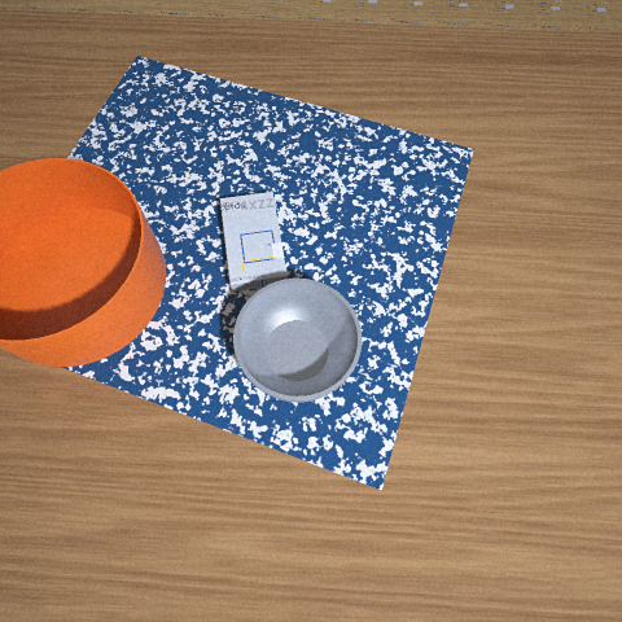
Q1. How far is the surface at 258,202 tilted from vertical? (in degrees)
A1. 90°

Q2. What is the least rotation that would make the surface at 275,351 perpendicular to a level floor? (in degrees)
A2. 90°

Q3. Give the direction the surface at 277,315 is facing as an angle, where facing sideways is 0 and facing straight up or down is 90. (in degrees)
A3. 47°

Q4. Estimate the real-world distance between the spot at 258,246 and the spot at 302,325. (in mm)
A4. 92 millimetres

